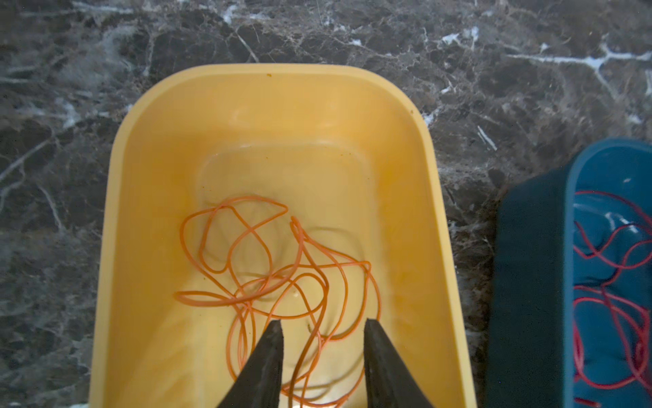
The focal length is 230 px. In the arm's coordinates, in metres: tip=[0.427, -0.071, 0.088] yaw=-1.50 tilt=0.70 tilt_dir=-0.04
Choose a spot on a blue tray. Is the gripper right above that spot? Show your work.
Blue tray: pixel (537, 267)
Going straight down, the gripper lands at: (311, 304)
Gap right in the image ≈ 0.136 m
Gap up in the image ≈ 0.024 m
Image right, in the arm's axes = (cos(yaw), sin(yaw)) = (cos(-1.50), sin(-1.50)) = (0.071, -0.997)
Image up, in the arm's axes = (-sin(yaw), cos(yaw)) = (0.997, 0.071)
Move = gap right × image right + gap up × image up = 0.136 × (0.071, -0.997) + 0.024 × (0.997, 0.071) = (0.034, -0.134) m
Target = tip + move = (0.427, -0.071) + (0.034, -0.134) = (0.461, -0.205) m
Distance to move = √(0.034² + (-0.134)²) = 0.138 m
Lined up (within 0.02 m)? 0.138 ≥ 0.02, so no
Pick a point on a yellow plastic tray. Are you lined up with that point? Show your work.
Yellow plastic tray: pixel (313, 136)
Going straight down, the gripper lands at: (311, 304)
Gap right in the image ≈ 0.000 m
Gap up in the image ≈ 0.115 m
Image right, in the arm's axes = (cos(yaw), sin(yaw)) = (cos(-1.50), sin(-1.50)) = (0.071, -0.997)
Image up, in the arm's axes = (-sin(yaw), cos(yaw)) = (0.997, 0.071)
Move = gap right × image right + gap up × image up = 0.000 × (0.071, -0.997) + 0.115 × (0.997, 0.071) = (0.115, 0.008) m
Target = tip + move = (0.427, -0.071) + (0.115, 0.008) = (0.542, -0.063) m
Distance to move = √(0.115² + 0.008²) = 0.115 m
Lined up (within 0.02 m)? 0.115 ≥ 0.02, so no
